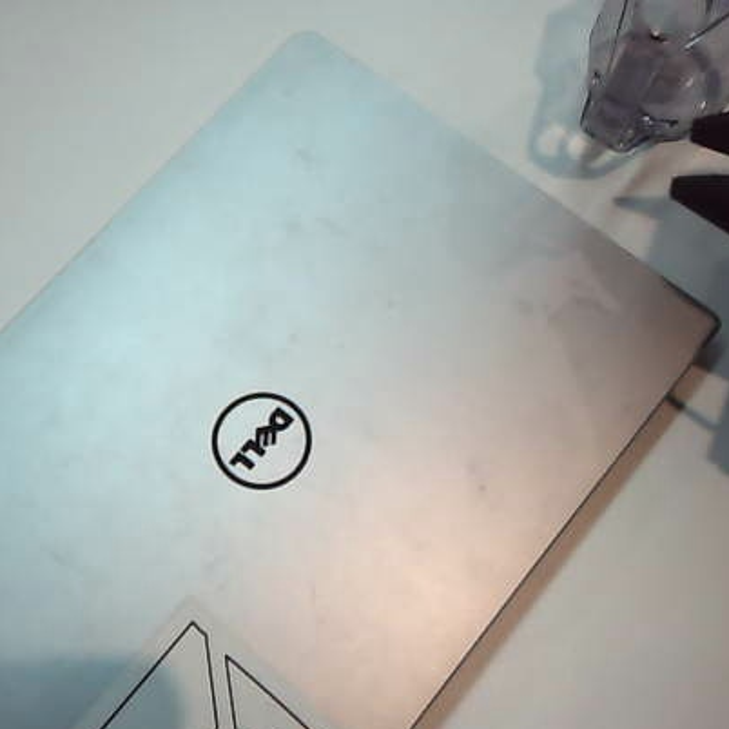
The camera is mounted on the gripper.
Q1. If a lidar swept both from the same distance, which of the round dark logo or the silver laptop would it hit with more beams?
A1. the silver laptop

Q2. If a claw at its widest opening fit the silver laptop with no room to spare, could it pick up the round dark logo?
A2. yes

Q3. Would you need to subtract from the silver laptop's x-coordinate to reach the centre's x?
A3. no

